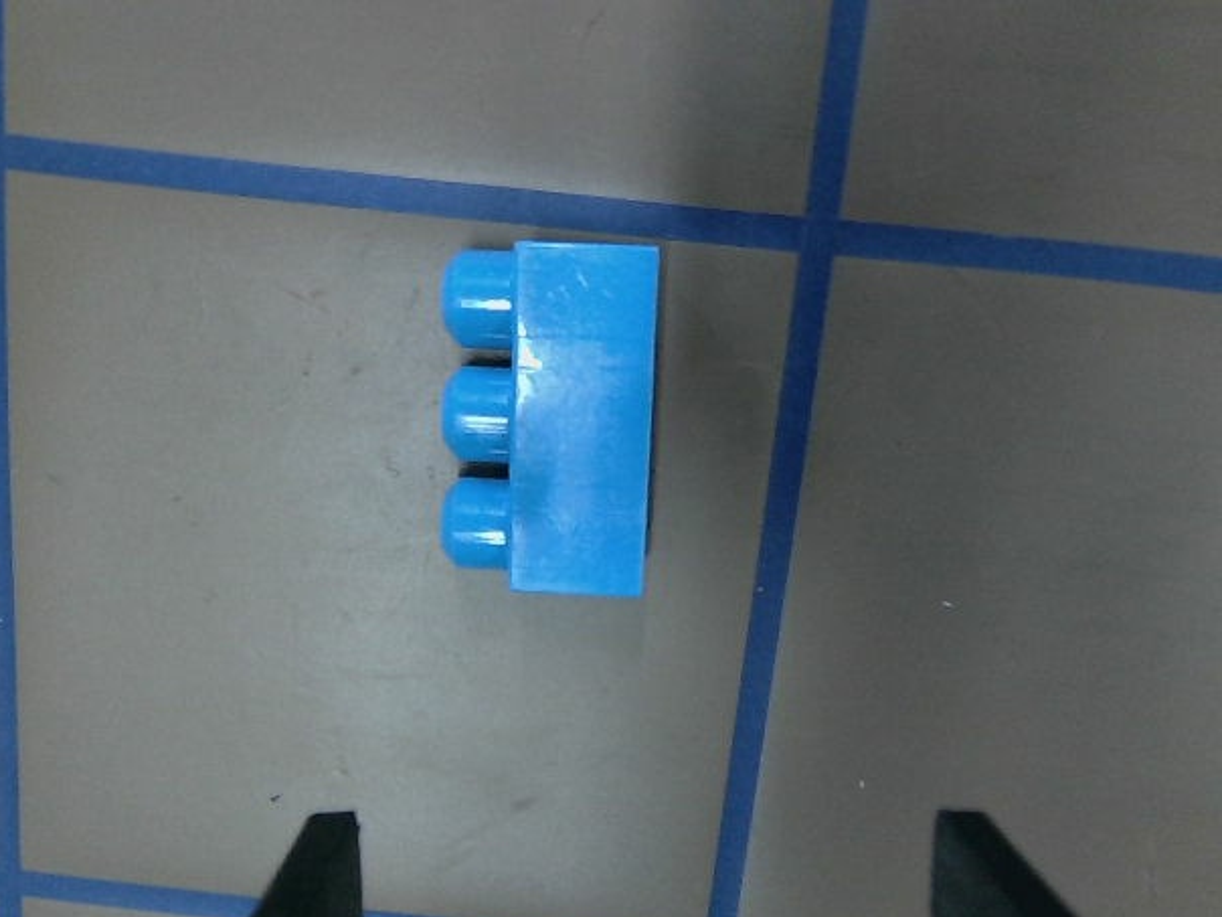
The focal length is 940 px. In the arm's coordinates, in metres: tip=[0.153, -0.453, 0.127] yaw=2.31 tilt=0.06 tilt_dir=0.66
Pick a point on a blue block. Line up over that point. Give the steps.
Blue block: pixel (563, 415)
Spot straight below the gripper: (624, 598)
Error right in the image: about -0.016 m
Error up in the image: about 0.061 m
Image right, in the arm's axes = (cos(yaw), sin(yaw)) = (cos(2.31), sin(2.31)) = (-0.674, 0.739)
Image up, in the arm's axes = (-sin(yaw), cos(yaw)) = (-0.739, -0.674)
Move = error right * image right + error up * image up = -0.016 * (-0.674, 0.739) + 0.061 * (-0.739, -0.674) = (-0.034, -0.053) m
Goal = tip + move = (0.153, -0.453) + (-0.034, -0.053) = (0.119, -0.506) m
Distance to move = sqrt((-0.034)^2 + (-0.053)^2) = 0.063 m
Lined up before moving (within 0.02 m)? 0.063 >= 0.02, so no
